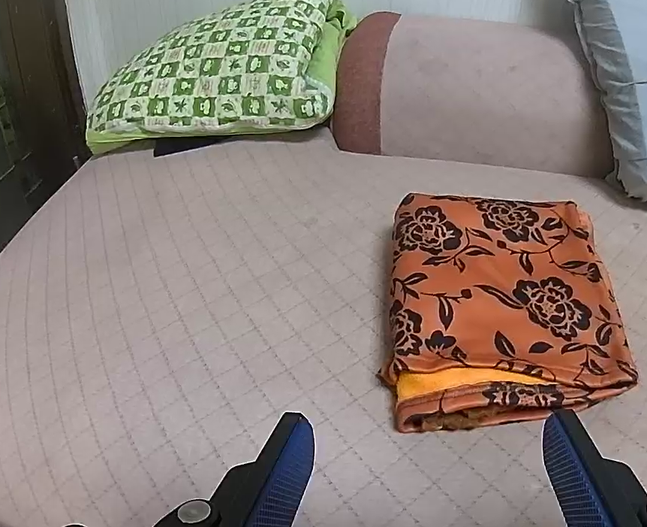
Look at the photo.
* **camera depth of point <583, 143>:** 70cm
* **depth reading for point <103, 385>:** 44cm
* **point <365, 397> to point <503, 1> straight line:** 91cm
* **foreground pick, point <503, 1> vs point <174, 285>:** point <174, 285>
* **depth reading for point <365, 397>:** 41cm
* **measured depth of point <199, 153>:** 83cm
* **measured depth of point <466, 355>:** 38cm
